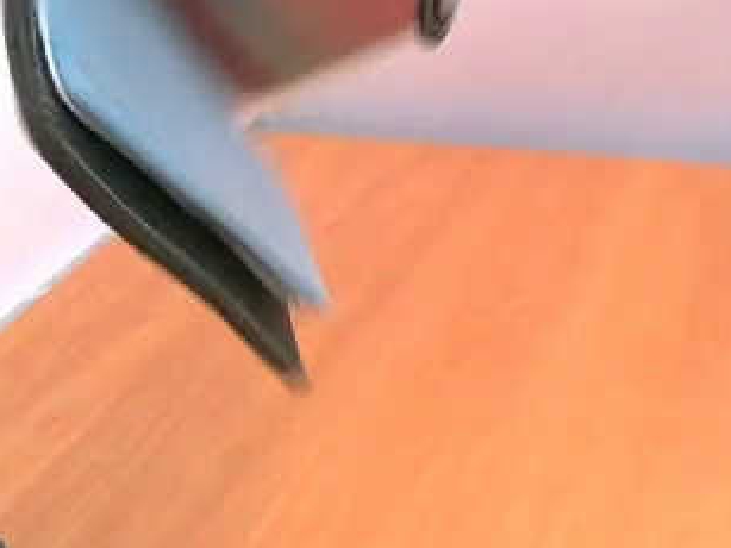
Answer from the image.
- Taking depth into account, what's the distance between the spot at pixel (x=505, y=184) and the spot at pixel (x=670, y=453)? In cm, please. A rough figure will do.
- approx 33 centimeters
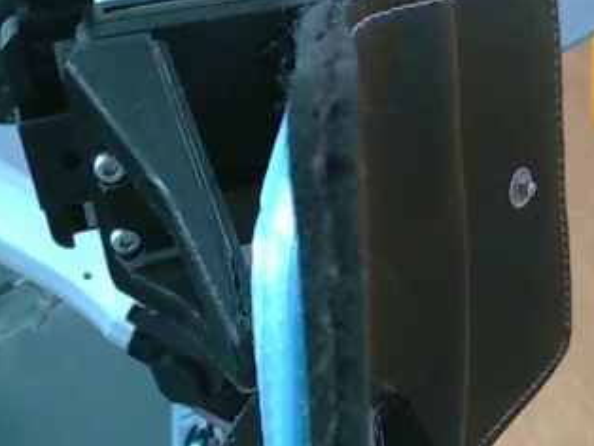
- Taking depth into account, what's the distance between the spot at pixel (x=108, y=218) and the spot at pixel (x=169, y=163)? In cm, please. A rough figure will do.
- approx 4 centimeters
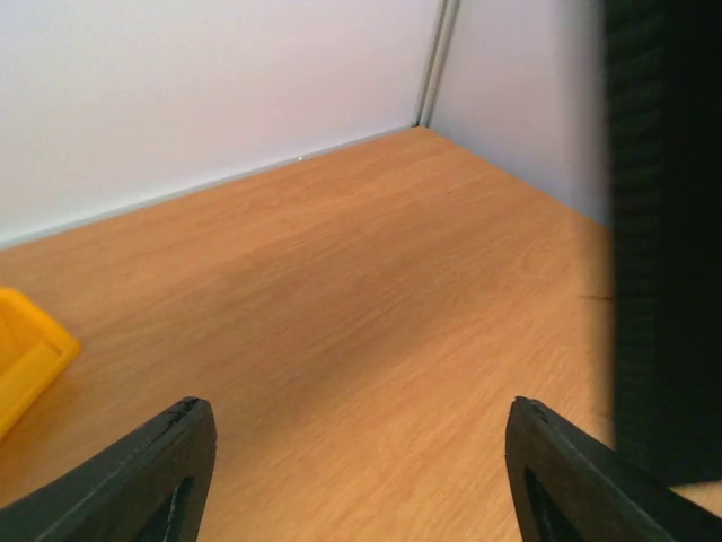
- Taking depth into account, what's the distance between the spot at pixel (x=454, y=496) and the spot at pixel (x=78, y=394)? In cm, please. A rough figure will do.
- approx 32 centimeters
